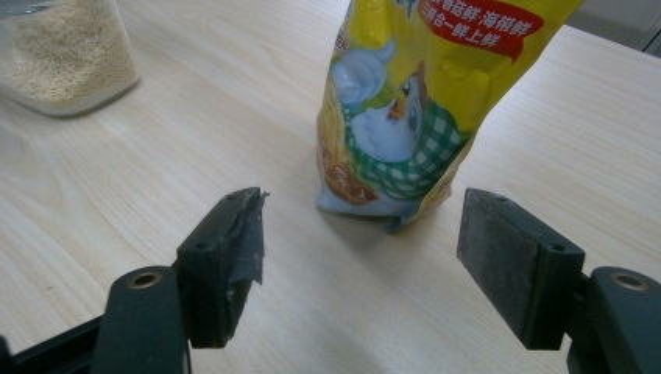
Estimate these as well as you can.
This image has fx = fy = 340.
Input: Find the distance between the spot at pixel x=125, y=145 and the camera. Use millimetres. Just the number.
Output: 206
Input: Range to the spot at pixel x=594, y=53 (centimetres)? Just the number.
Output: 37.8
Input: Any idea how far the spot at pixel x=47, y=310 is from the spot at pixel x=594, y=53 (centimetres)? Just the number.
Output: 51.9
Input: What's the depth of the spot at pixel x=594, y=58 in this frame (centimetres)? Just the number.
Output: 37.0
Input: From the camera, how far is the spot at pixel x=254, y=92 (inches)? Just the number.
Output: 10.1
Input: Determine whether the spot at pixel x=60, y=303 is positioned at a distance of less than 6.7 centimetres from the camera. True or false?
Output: False
